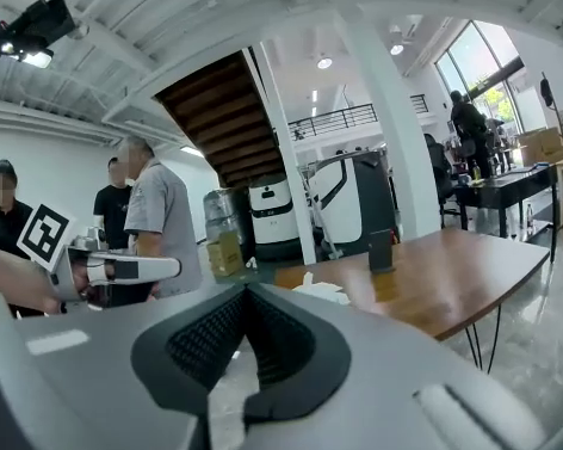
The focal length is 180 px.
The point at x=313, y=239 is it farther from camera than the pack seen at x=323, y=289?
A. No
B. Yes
B.
